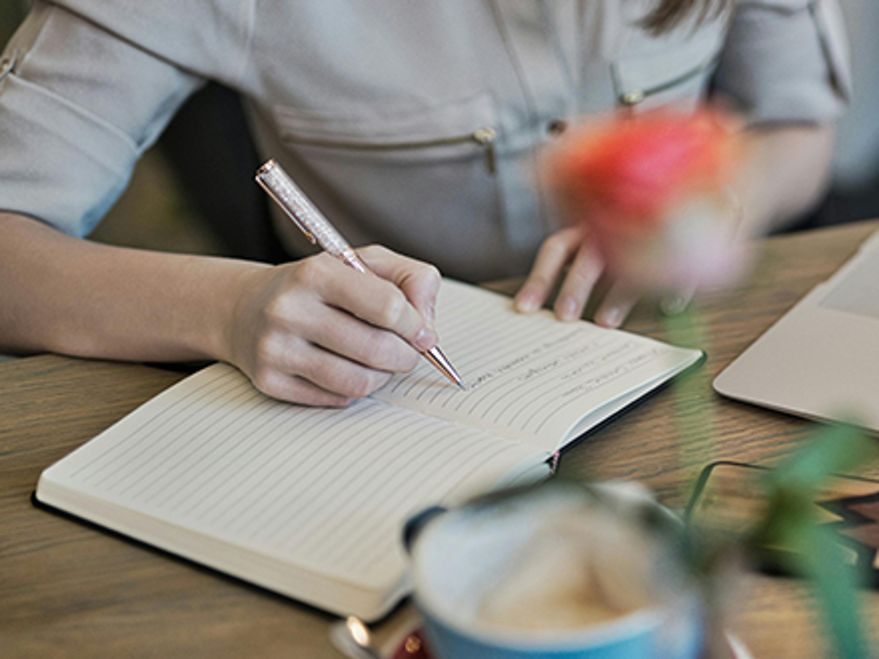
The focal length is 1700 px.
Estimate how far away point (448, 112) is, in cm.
111.0
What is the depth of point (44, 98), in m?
0.97
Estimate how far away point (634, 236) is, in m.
0.48
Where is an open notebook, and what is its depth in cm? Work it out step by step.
Position in the image: (354, 454)
Opposite edges: (42, 502), (696, 358)
Apparent span = sqrt((696 - 42)^2 + (502 - 358)^2) = 670 px
Real span: about 31.3 cm
Depth = focal length * real span / apparent span = 1700 * 31.3 / 670 = 79.4 cm
